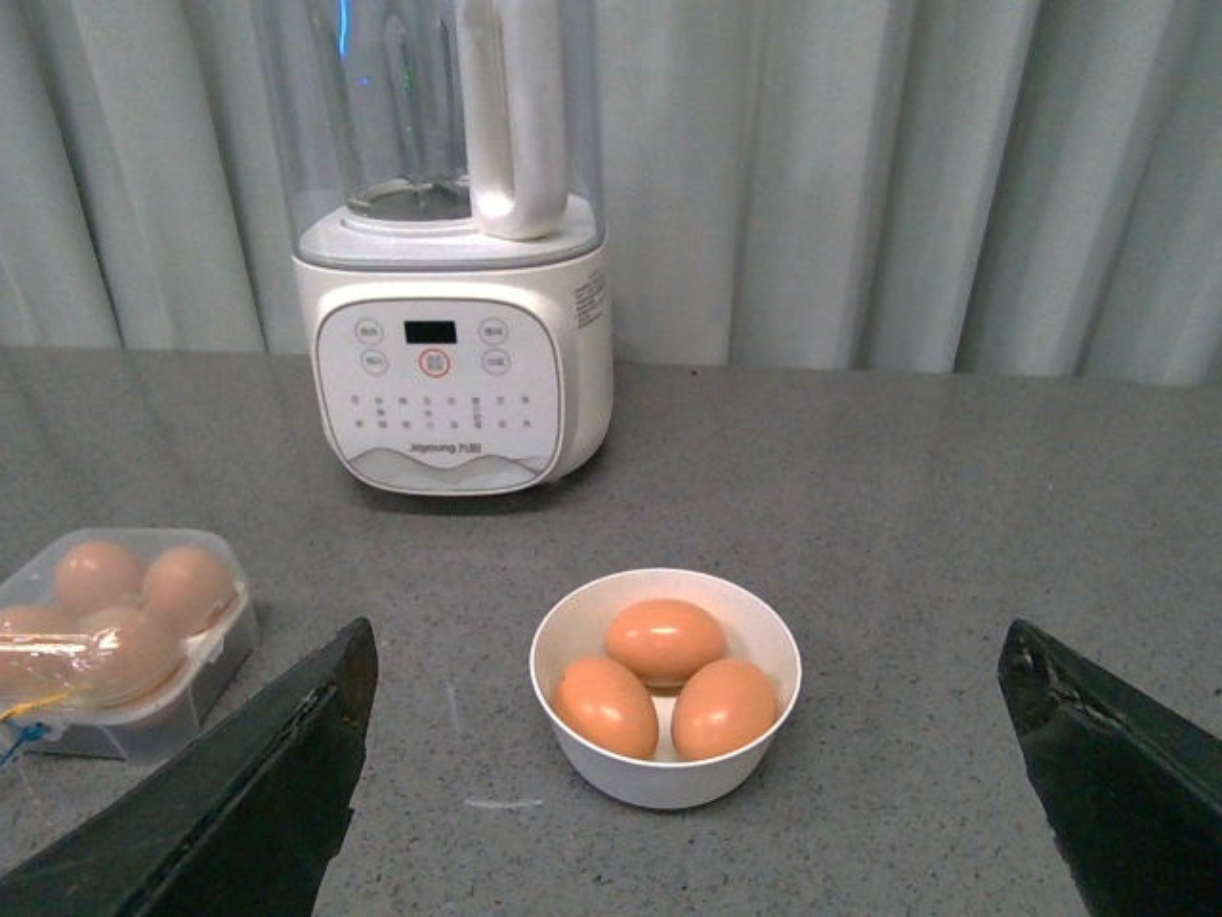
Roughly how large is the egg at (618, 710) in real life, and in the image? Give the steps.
True size ≈ 4.9 cm
Edge pixels: (559, 677), (658, 732)
Size in pixels = √((658 − 559)² + (732 − 677)²) = 113 px
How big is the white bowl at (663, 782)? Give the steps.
True size ≈ 11.5 cm
Edge pixels: (617, 573), (727, 792)
Size in pixels = √((727 − 617)² + (792 − 573)²) = 245 px
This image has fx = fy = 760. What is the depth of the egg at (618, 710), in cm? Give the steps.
Distance from the camera = focal length × true size / size in pixels = 760 × 4.9 / 113 = 33.0 cm
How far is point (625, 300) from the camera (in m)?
0.713
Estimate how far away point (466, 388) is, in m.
0.457
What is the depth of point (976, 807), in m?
0.321
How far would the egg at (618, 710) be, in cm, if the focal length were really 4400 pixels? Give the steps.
Distance from the camera = focal length × true size / size in pixels = 4400 × 4.9 / 113 = 190.8 cm
